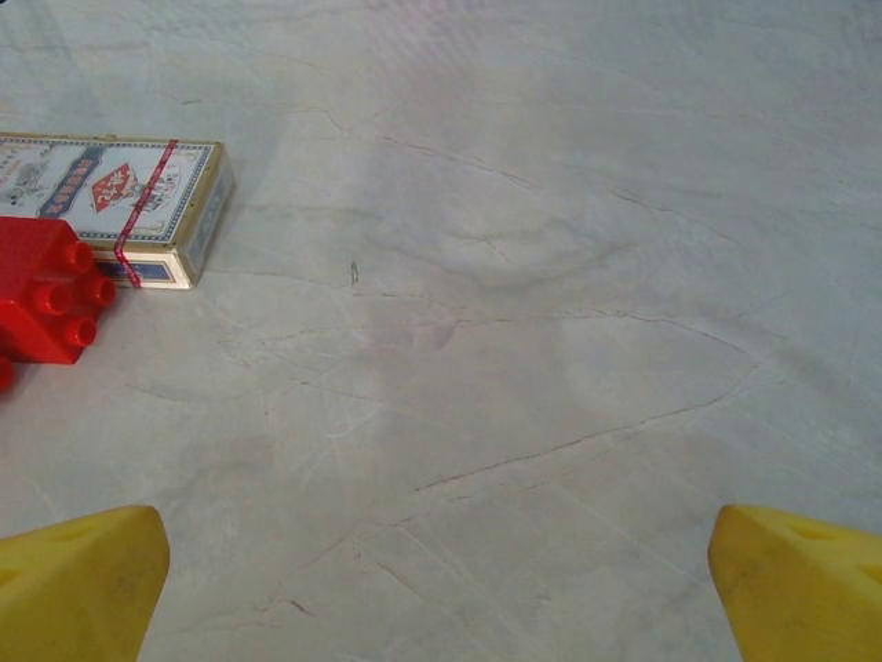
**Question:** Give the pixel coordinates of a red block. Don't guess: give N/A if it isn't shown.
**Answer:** <47, 297>

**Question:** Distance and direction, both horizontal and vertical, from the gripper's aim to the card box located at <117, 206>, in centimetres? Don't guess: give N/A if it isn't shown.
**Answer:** Left by 10.7 cm and up by 3.1 cm

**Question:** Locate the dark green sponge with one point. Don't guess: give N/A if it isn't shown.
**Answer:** N/A

